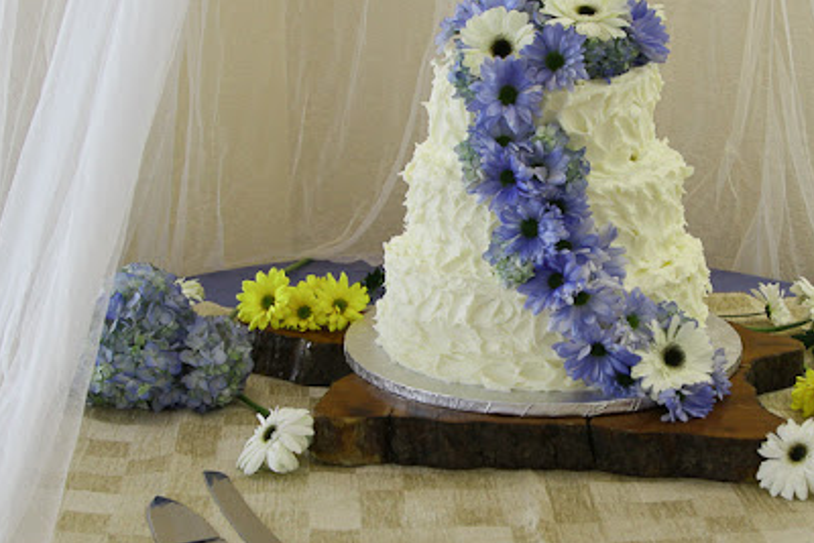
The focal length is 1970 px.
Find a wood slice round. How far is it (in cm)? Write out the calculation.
Pixel: (564, 440)
Edges: (316, 440), (780, 419)
Size in pixels = sqrt((780 - 316)**2 + (440 - 419)**2) = 464 px
Real size ~ 43.8 cm
Distance from the camera = focal length * real size / size in pixels = 1970 * 43.8 / 464 = 186.0 cm
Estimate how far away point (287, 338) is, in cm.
207.1
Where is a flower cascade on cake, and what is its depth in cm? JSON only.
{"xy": [556, 192], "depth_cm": 182.9}
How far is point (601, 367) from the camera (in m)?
1.85
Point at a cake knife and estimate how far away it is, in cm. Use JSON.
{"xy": [263, 537], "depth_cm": 172.1}
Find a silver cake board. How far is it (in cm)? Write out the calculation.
Pixel: (503, 399)
Edges: (349, 363), (731, 371)
Size in pixels = sqrt((731 - 349)**2 + (371 - 363)**2) = 382 px
Real size ~ 36.6 cm
Distance from the camera = focal length * real size / size in pixels = 1970 * 36.6 / 382 = 188.7 cm
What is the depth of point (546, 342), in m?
1.87
